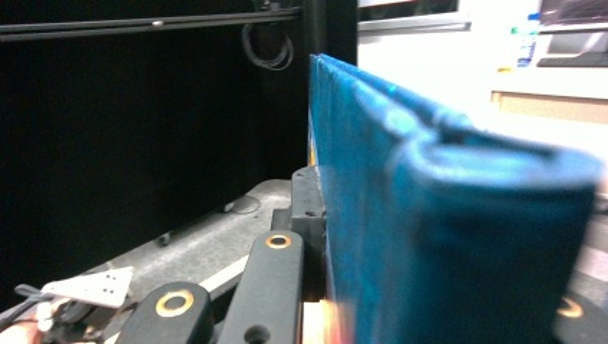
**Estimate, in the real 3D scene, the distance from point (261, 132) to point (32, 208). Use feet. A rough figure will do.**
Approximately 3 ft.

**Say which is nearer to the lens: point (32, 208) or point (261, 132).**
Point (32, 208).

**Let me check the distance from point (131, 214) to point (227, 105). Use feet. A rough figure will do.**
Approximately 2 ft.

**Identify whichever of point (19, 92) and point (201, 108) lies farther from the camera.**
Point (201, 108).

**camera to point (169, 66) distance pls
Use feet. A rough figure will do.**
Approximately 4 ft.

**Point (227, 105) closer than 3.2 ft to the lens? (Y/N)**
N.

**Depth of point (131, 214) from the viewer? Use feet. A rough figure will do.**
Approximately 4 ft.

